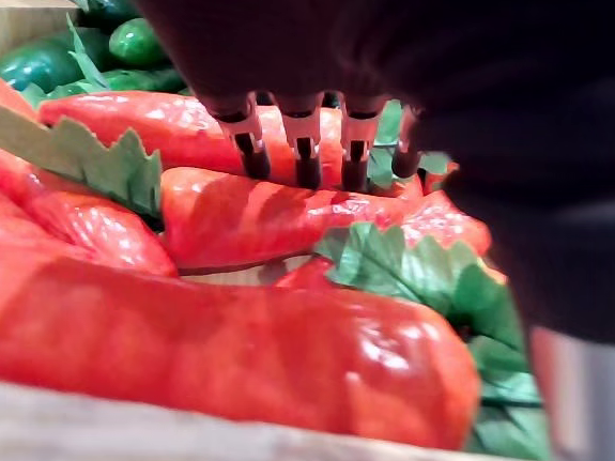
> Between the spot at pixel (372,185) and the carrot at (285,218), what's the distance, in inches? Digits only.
2.1
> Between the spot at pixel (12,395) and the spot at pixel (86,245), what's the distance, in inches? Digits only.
2.3
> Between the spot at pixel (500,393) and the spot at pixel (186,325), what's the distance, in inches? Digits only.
3.7
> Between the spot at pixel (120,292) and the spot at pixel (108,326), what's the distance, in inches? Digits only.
0.4
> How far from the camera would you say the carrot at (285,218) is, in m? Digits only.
0.135
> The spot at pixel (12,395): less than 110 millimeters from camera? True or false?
true
